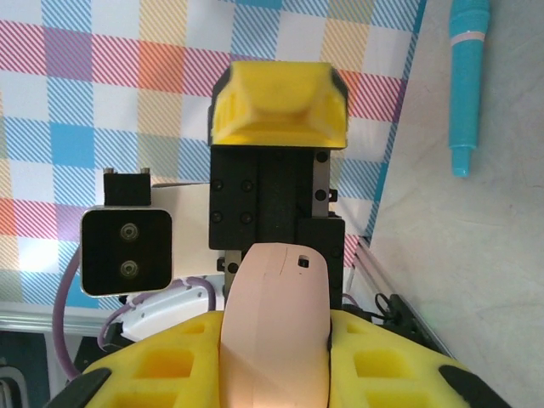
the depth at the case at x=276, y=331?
7.3 cm

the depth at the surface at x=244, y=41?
64.1 cm

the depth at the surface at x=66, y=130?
67.7 cm

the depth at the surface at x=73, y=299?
77.7 cm

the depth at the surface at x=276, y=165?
15.2 cm

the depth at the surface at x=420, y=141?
55.5 cm

